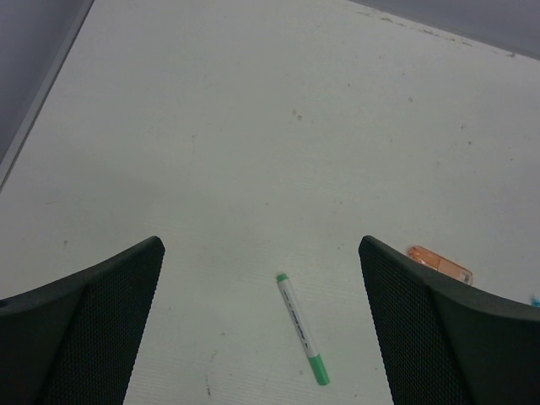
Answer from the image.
### Does the end effector have to travel left to line up with the orange highlighter?
Nope

### Estimate how much forward motion is left before the fingertips draw even with the orange highlighter.
Approximately 0.143 m.

### Tell me the sideways offset of the green marker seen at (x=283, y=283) relative to the end effector.
About 0.019 m to the right, I think.

### how much further does the gripper need to advance to be level with the green marker
0.099 m.

